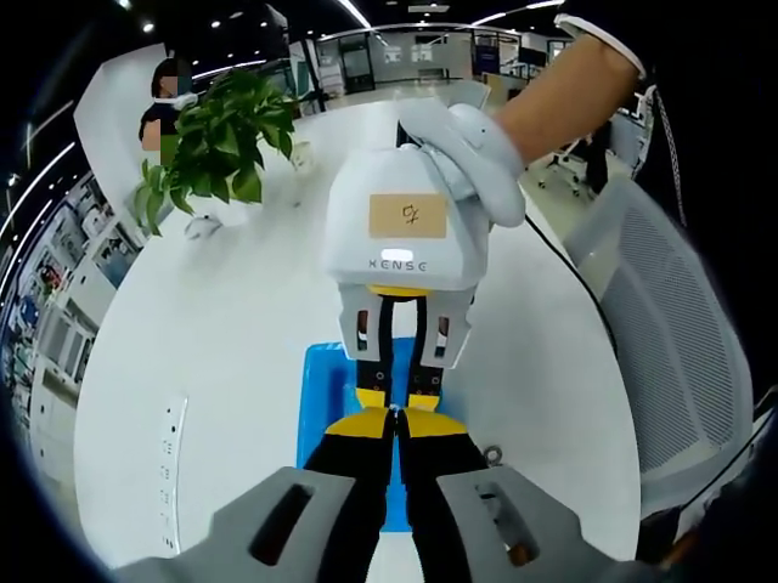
The object referred to as the tan label is roughly 3 centimeters long.
